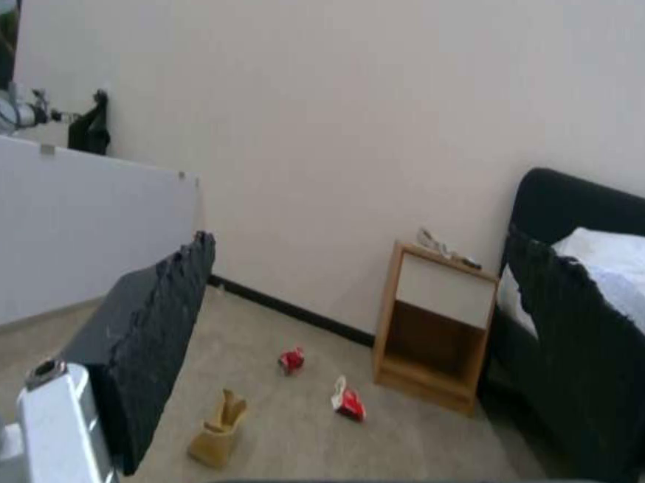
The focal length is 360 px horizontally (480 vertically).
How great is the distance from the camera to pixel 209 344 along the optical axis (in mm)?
1354

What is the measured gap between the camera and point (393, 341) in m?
1.601

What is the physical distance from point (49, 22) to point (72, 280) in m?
1.457

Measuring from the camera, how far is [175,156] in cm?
195.8

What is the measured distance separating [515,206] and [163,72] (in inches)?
72.74

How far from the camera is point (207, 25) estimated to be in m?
1.883

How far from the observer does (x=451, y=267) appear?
140.1 cm

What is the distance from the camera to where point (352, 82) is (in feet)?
5.794

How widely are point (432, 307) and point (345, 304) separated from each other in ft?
1.704

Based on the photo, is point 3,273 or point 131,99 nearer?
point 3,273

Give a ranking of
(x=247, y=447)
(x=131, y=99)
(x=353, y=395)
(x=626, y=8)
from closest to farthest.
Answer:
(x=247, y=447) < (x=353, y=395) < (x=626, y=8) < (x=131, y=99)

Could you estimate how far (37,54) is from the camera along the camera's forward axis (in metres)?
2.076

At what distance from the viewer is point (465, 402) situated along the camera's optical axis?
4.718 feet

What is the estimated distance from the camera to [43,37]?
2061 millimetres

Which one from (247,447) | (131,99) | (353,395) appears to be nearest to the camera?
(247,447)

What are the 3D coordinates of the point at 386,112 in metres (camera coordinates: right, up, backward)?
(0.313, 0.471, -1.745)

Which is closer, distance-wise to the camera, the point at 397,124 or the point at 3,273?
the point at 3,273

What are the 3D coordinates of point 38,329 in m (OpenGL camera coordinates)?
(-0.864, -0.203, -1.112)

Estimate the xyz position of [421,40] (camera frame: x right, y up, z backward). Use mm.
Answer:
(470, 717, -1697)

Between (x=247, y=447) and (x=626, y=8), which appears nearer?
(x=247, y=447)

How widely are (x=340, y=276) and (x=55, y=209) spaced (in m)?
1.169

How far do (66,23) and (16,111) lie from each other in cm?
93.5

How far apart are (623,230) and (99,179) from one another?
2.134 meters
